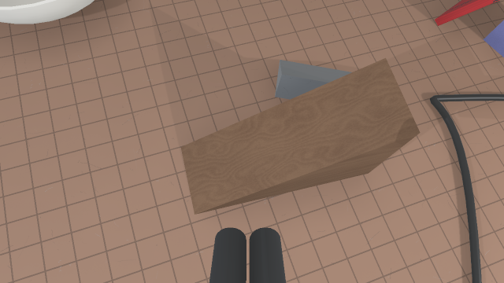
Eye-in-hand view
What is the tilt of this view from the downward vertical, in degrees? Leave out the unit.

23

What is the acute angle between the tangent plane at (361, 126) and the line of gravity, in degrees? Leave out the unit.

60

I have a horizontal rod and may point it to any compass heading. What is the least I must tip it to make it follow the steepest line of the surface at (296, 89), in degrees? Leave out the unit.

90

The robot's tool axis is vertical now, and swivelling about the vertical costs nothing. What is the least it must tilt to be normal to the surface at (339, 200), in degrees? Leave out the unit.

0

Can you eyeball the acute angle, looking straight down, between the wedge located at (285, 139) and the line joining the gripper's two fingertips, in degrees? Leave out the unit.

15

